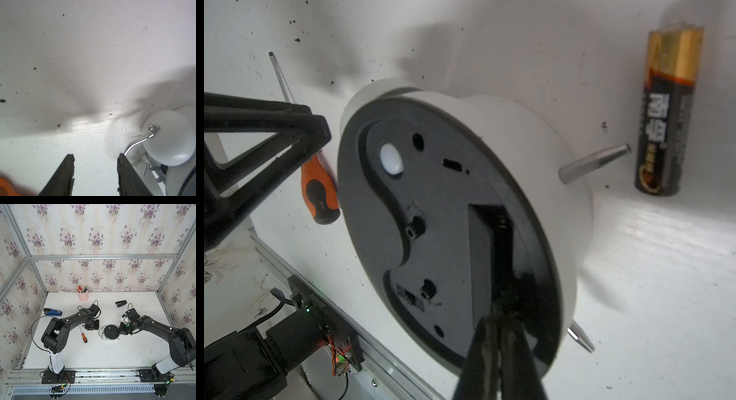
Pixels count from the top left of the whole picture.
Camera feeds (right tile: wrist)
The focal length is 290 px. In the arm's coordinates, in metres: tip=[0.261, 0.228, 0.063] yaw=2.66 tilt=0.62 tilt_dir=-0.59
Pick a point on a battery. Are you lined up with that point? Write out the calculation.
Battery: at (669, 111)
Spot straight below the gripper: (566, 237)
Offset right in the image ≈ 0.032 m
Offset up in the image ≈ 0.064 m
Image right, in the arm's axes = (cos(yaw), sin(yaw)) = (cos(2.66), sin(2.66)) = (-0.886, 0.463)
Image up, in the arm's axes = (-sin(yaw), cos(yaw)) = (-0.463, -0.886)
Move = offset right * image right + offset up * image up = 0.032 * (-0.886, 0.463) + 0.064 * (-0.463, -0.886) = (-0.058, -0.042) m
New position = tip + move = (0.261, 0.228) + (-0.058, -0.042) = (0.203, 0.186) m
Length of the move = sqrt((-0.058)^2 + (-0.042)^2) = 0.072 m
Lined up (within 0.02 m)? 0.072 >= 0.02, so no
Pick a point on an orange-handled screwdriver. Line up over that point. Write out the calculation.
Orange-handled screwdriver: at (318, 191)
Spot straight below the gripper: (566, 237)
Offset right in the image ≈ -0.226 m
Offset up in the image ≈ -0.039 m (measured parallel to the ground, though from here the point appears above the landing spot)
Image right, in the arm's axes = (cos(yaw), sin(yaw)) = (cos(2.66), sin(2.66)) = (-0.886, 0.463)
Image up, in the arm's axes = (-sin(yaw), cos(yaw)) = (-0.463, -0.886)
Move = offset right * image right + offset up * image up = -0.226 * (-0.886, 0.463) + (-0.039) * (-0.463, -0.886) = (0.218, -0.070) m
New position = tip + move = (0.261, 0.228) + (0.218, -0.070) = (0.479, 0.158) m
Length of the move = sqrt(0.218^2 + (-0.070)^2) = 0.229 m
Lined up before the move (within 0.02 m)? 0.229 >= 0.02, so no
